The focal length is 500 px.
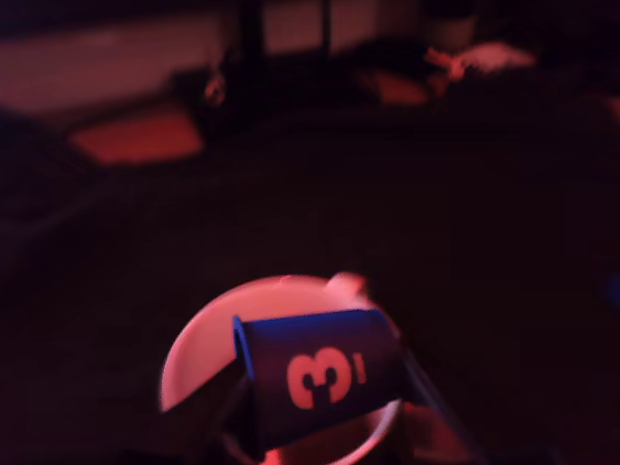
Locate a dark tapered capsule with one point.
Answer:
[325,376]

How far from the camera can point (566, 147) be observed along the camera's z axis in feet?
1.316

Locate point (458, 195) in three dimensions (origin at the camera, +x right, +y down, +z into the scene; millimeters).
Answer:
(108, -27, 363)

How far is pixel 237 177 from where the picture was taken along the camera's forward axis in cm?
38.8

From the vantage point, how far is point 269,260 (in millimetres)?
320

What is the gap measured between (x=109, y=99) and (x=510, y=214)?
42.0 centimetres

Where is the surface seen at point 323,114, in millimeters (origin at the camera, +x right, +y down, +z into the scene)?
(11, -100, 421)

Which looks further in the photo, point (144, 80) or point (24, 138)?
point (144, 80)

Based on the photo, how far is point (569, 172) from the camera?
0.377 metres

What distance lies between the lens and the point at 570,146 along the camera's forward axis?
0.402 meters

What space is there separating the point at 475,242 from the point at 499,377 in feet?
0.332

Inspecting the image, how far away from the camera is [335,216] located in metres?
0.351

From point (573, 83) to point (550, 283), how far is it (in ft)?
0.901

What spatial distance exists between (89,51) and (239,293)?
0.430m

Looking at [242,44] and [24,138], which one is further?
[242,44]

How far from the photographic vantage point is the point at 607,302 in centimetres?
28.2

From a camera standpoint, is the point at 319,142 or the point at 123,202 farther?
the point at 319,142

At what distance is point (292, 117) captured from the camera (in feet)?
1.386
